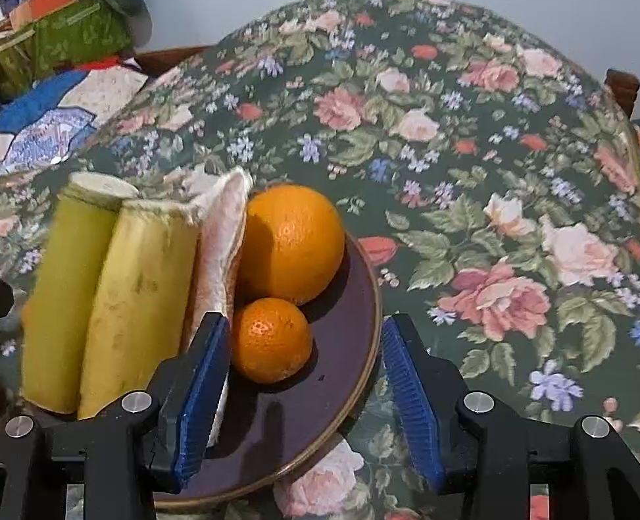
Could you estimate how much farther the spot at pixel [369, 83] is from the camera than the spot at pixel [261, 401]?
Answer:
8 inches
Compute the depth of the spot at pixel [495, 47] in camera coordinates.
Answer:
15 inches
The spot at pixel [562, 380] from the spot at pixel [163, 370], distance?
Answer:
7 inches
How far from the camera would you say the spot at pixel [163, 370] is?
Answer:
3 inches
